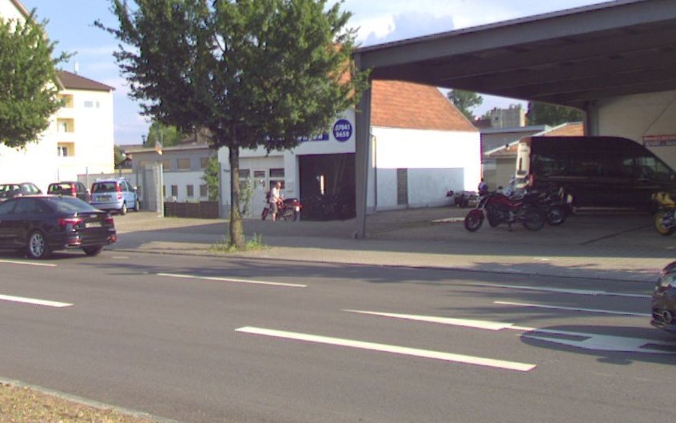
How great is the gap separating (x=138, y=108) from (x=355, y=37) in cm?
578

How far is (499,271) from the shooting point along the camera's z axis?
14.5 meters

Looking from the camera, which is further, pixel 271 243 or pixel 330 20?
pixel 271 243

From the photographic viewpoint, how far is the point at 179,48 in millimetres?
18266

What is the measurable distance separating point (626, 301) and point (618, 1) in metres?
8.64

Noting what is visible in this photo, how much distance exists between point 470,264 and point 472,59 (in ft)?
31.6

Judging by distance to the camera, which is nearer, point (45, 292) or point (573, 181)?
point (45, 292)

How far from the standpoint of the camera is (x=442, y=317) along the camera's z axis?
9.52 m

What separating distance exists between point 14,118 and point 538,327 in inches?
763

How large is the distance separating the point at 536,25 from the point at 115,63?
1028cm

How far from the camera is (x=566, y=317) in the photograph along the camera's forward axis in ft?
31.5

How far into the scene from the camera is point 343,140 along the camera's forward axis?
108 ft

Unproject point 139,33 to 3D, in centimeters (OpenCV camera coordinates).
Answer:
(-524, -455, 2044)

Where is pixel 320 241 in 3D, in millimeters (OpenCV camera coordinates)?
(-520, 771, 21190)

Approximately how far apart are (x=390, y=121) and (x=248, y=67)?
15.7 m

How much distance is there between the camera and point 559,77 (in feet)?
86.6

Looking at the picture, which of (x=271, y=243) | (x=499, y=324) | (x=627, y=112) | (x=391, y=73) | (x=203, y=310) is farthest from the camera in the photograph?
(x=627, y=112)

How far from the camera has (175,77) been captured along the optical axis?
1902 centimetres

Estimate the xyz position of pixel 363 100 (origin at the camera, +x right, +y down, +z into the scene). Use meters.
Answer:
(0.62, -2.80, 20.98)

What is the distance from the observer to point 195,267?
52.1 feet

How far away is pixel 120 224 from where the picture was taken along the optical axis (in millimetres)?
16881

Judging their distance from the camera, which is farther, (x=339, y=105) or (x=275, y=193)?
(x=275, y=193)

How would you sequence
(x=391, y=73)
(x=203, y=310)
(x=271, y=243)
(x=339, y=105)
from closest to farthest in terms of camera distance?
(x=203, y=310)
(x=339, y=105)
(x=271, y=243)
(x=391, y=73)
